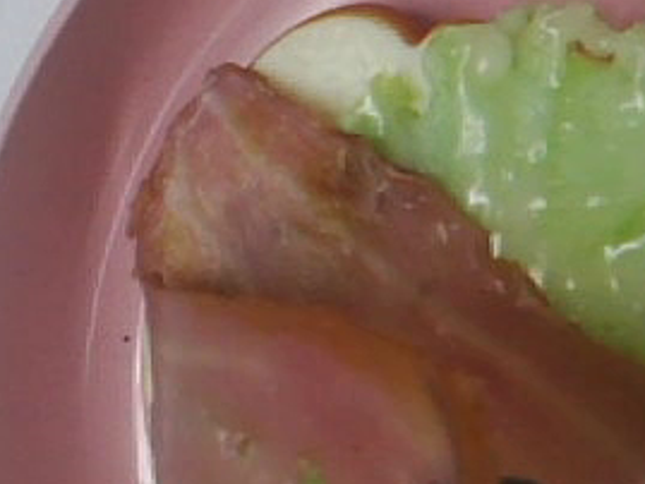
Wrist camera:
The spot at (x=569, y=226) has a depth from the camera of 0.172 metres.
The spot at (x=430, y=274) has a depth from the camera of 0.180 metres.
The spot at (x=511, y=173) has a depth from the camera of 0.177 metres.
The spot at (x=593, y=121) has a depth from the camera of 0.172 metres.
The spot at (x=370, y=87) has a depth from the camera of 0.192 metres.
